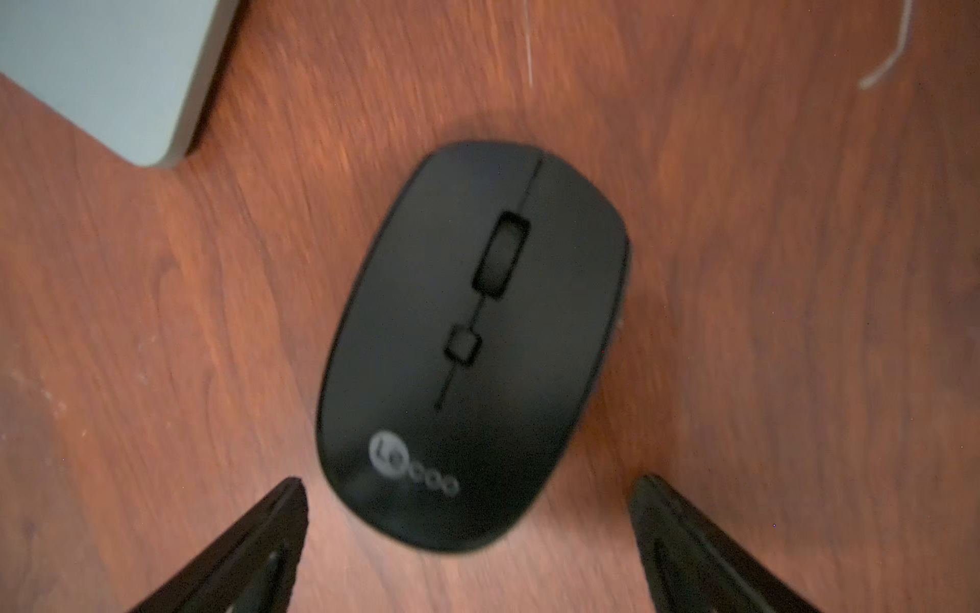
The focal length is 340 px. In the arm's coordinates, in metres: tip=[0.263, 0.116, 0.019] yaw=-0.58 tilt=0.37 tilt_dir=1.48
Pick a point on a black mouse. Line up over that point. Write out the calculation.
Black mouse: at (478, 320)
Spot straight below the gripper: (479, 498)
Error right in the image ≈ 0.002 m
Error up in the image ≈ 0.049 m
Image right, in the arm's axes = (cos(yaw), sin(yaw)) = (cos(-0.58), sin(-0.58)) = (0.836, -0.548)
Image up, in the arm's axes = (-sin(yaw), cos(yaw)) = (0.548, 0.836)
Move = error right × image right + error up × image up = 0.002 × (0.836, -0.548) + 0.049 × (0.548, 0.836) = (0.029, 0.040) m
Goal = tip + move = (0.263, 0.116) + (0.029, 0.040) = (0.292, 0.156) m
Length of the move = √(0.029² + 0.040²) = 0.049 m
Lined up already (within 0.02 m)? 0.049 ≥ 0.02, so no
